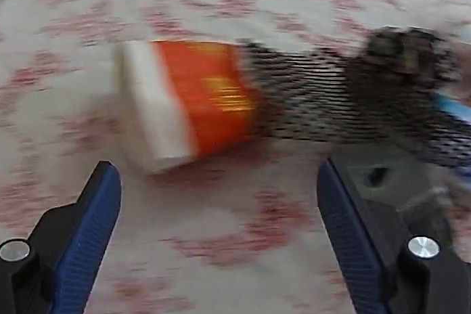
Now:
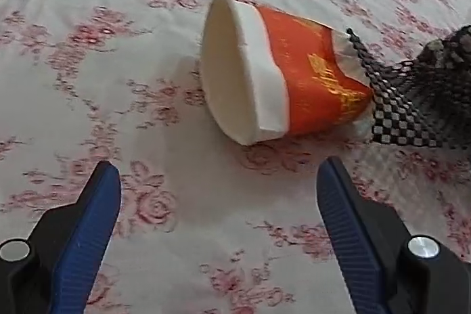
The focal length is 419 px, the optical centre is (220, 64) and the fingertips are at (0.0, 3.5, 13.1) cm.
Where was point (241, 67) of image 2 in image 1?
[134, 105]
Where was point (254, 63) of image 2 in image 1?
[148, 99]
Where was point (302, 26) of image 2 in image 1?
[201, 52]
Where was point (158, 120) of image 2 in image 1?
[80, 148]
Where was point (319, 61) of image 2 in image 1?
[218, 83]
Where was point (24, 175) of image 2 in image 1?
out of view
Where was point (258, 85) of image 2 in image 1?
[154, 118]
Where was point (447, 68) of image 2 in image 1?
[369, 74]
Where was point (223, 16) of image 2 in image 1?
[119, 59]
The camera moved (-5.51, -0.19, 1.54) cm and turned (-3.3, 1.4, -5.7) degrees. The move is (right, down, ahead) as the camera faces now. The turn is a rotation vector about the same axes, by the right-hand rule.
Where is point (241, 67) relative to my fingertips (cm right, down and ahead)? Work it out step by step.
Match in image 1: (134, 105)
Lens distortion: small
Corrected for the turn = (134, 105) rotated by (3.3, -1.4, 5.7) degrees = (121, 72)
Shift in x = 121 - 241 = -120 px
Pixels from centre = 121 - 220 = -99 px
Depth = (focal length × move right - pixels from centre × move ahead) / shift = (419 × (-5.51) - (-99) × 1.54) / (-120) = (-2308.69 - (-152.46)) / (-120) = -2156.23 / (-120) = 18.0 cm
Right of the camera = (x - centre x) × depth / focal length = (241 - 220) × 18.0 / 419 = 0.9 cm
Down from the camera = (y - centre y) × depth / focal length = (67 - 64) × 18.0 / 419 = 0.1 cm
From the fingertips = (right, down, depth) - fingertips = (0.9, 0.1, 18.0) - (0.0, 3.5, 13.1) = (0.9, -3.4, 4.9) cm
Between the fingers? no
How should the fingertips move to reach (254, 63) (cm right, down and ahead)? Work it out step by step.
Match in image 1: (148, 99)
Lens distortion: small
Corrected for the turn = (148, 99) rotated by (3.3, -1.4, 5.7) degrees = (136, 67)
Shift in x = 136 - 254 = -118 px
Pixels from centre = 136 - 220 = -84 px
Depth = (focal length × move right - pixels from centre × move ahead) / shift = (419 × (-5.51) - (-84) × 1.54) / (-118) = (-2308.69 - (-129.36)) / (-118) = -2179.33 / (-118) = 18.5 cm
Right of the camera = (x - centre x) × depth / focal length = (254 - 220) × 18.5 / 419 = 1.5 cm
Down from the camera = (y - centre y) × depth / focal length = (63 - 64) × 18.5 / 419 = 0.0 cm
From the fingertips = (right, down, depth) - fingertips = (1.5, 0.0, 18.5) - (0.0, 3.5, 13.1) = (1.5, -3.5, 5.4) cm
Between the fingers? no
